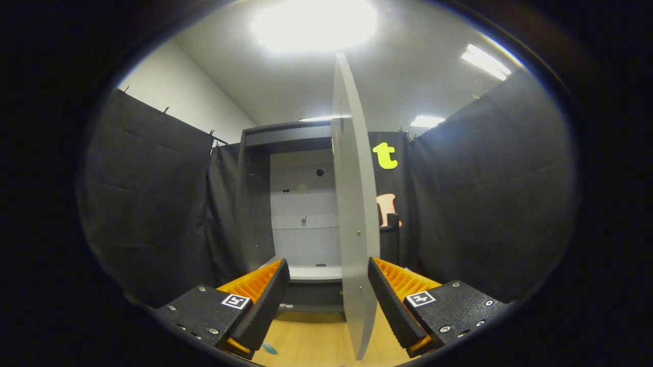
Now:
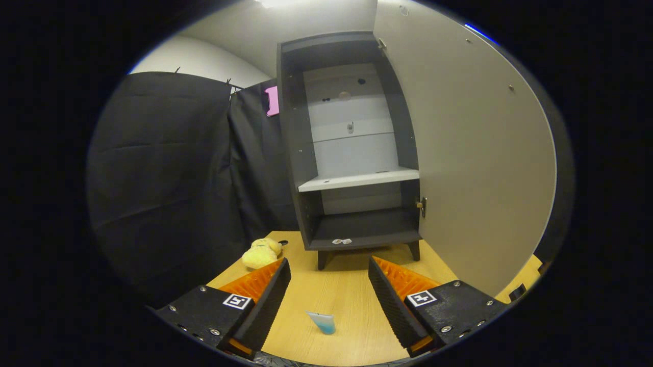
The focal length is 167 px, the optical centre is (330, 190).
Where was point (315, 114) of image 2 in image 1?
[274, 204]
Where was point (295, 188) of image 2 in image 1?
hidden
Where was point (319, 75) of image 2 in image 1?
[284, 161]
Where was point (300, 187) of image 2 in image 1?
hidden
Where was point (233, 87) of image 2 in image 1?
[216, 141]
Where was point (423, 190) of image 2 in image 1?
[344, 285]
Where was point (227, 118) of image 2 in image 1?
[207, 174]
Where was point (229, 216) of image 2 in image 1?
[202, 268]
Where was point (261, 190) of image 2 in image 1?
[230, 251]
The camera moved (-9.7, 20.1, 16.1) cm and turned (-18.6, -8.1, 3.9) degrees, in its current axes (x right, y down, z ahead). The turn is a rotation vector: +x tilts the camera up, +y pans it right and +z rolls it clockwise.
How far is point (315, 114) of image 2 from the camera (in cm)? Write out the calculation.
In image 1: (274, 204)
Lens distortion: too large to triangulate
Depth by eye: about 65.1 cm
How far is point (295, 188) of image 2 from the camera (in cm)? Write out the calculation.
In image 1: hidden, so can't triangulate
Depth by eye: about 42.0 cm
